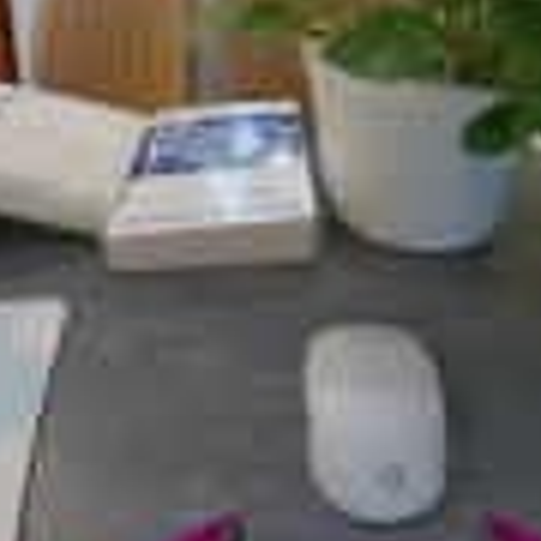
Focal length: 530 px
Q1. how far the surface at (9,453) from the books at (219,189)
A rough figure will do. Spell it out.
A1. two hundred twenty-one millimetres

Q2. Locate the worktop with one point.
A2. (189,459)

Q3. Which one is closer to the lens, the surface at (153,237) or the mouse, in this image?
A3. the mouse

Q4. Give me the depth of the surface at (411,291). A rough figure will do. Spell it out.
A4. three hundred twenty-one millimetres

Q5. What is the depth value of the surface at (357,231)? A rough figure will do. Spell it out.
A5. three hundred sixty-four millimetres

